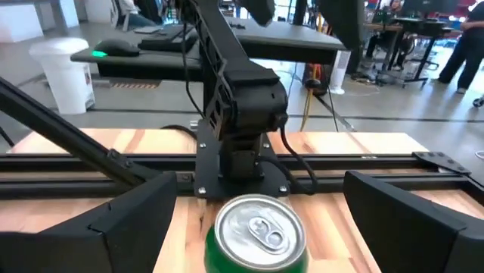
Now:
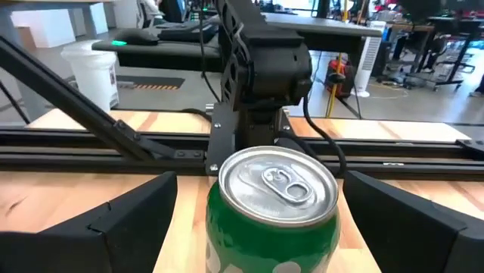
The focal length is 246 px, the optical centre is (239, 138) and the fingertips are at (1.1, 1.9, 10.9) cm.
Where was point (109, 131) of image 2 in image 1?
[102, 161]
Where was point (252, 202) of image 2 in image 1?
[240, 250]
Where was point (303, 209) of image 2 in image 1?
[279, 255]
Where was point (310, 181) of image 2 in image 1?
[285, 228]
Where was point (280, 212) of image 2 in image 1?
[262, 259]
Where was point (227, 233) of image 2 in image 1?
[222, 271]
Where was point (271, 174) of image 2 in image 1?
[255, 224]
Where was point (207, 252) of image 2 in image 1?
out of view
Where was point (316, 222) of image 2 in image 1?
[288, 266]
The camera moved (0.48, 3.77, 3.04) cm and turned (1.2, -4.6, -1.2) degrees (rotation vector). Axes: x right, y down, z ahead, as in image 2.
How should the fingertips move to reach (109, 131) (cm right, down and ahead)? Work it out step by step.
In image 1: (102, 161)
Lens distortion: small
Corrected for the turn = (102, 161) rotated by (-1.2, 4.6, 1.2) degrees = (126, 163)
Shift in y = 163 - 131 = 32 px
Pixels from centre = 163 - 138 = 25 px
Depth = (focal length * move down - pixels from centre * move ahead) / shift = (246 * 3.77 - 25 * 3.04) / 32 = (927.42 - 76) / 32 = 851.42 / 32 = 26.6 cm
Right of the camera ≈ -14.2 cm
Down from the camera ≈ -0.7 cm
Offset = (right, down, depth) - fingertips = (-14.2, -0.7, 26.6) - (1.1, 1.9, 10.9) = (-15.3, -2.6, 15.7) cm
Would the fingertips close on that exact spot? no
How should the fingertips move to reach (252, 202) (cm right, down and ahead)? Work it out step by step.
In image 1: (240, 250)
Lens distortion: small
Corrected for the turn = (240, 250) rotated by (-1.2, 4.6, 1.2) degrees = (257, 257)
Shift in y = 257 - 202 = 55 px
Pixels from centre = 257 - 138 = 119 px
Depth = (focal length * move down - pixels from centre * move ahead) / shift = (246 * 3.77 - 119 * 3.04) / 55 = (927.42 - 361.76) / 55 = 565.66 / 55 = 10.3 cm
Right of the camera = (x - centre x) * depth / focal length = (252 - 239) * 10.3 / 246 = 0.5 cm
Down from the camera = (y - centre y) * depth / focal length = (202 - 138) * 10.3 / 246 = 2.7 cm
Offset = (right, down, depth) - fingertips = (0.5, 2.7, 10.3) - (1.1, 1.9, 10.9) = (-0.6, 0.8, -0.6) cm
Would the fingertips close on that exact spot? yes
